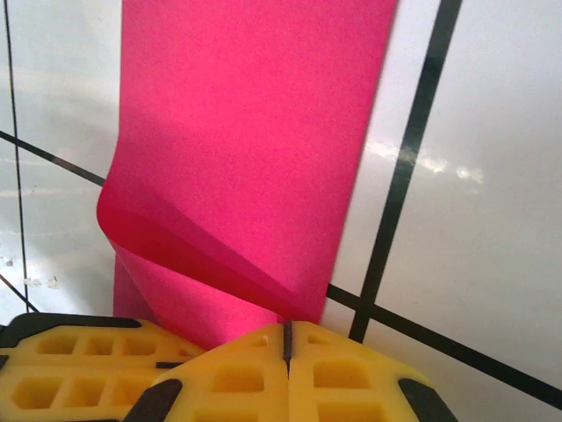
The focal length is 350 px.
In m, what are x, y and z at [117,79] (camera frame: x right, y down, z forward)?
(-0.060, -0.049, 0.125)

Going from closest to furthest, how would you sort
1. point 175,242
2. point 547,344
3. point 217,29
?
point 547,344
point 217,29
point 175,242

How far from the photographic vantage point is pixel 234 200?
0.102 m

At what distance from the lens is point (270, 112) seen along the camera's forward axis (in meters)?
0.091

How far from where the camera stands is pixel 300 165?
8.8 cm

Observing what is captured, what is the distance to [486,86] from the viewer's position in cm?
6.4

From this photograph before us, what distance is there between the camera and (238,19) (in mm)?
91

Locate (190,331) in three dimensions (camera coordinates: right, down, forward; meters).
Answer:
(-0.031, 0.040, 0.118)

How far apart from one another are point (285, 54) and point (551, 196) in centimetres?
6.4

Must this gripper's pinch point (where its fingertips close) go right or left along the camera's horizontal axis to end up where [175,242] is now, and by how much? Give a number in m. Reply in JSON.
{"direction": "left", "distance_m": 0.039}

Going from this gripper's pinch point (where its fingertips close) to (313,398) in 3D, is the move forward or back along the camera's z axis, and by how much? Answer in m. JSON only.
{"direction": "back", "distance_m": 0.035}

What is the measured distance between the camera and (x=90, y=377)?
0.316ft

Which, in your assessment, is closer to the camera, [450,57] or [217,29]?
[450,57]

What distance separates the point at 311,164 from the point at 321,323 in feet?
0.140

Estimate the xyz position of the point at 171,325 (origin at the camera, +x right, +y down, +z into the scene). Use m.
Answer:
(-0.039, 0.039, 0.122)

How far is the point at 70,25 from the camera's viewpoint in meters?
0.137

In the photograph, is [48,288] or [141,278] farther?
[48,288]

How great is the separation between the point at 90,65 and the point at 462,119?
0.439ft

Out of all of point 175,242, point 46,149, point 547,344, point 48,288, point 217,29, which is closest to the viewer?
point 547,344

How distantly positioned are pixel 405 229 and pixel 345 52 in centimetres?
4.2

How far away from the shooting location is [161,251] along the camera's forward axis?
123mm

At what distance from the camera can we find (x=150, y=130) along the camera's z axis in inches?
4.70

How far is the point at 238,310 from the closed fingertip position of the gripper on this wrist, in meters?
0.020

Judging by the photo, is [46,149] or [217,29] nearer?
[217,29]

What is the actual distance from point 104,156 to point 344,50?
10.5 centimetres

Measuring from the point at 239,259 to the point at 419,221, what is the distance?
53mm

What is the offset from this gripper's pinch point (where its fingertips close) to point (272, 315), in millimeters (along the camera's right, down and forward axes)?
(-4, -6, 7)
